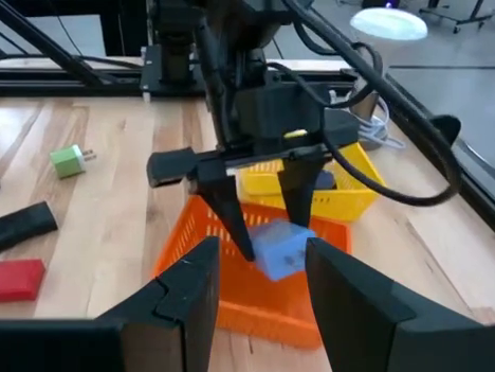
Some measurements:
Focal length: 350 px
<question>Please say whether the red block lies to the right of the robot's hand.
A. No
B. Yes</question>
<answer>A.</answer>
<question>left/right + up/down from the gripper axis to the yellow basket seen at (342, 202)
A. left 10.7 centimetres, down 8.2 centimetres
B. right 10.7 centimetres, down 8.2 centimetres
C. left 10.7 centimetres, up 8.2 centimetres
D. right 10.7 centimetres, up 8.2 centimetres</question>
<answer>B.</answer>
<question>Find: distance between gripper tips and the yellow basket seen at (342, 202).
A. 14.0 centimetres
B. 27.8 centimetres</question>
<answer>B.</answer>
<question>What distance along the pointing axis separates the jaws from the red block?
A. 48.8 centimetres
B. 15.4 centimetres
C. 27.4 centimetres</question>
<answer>B.</answer>
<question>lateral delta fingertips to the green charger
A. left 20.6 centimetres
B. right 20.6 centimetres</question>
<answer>A.</answer>
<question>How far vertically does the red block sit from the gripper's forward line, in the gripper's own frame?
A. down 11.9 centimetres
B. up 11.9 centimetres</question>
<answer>A.</answer>
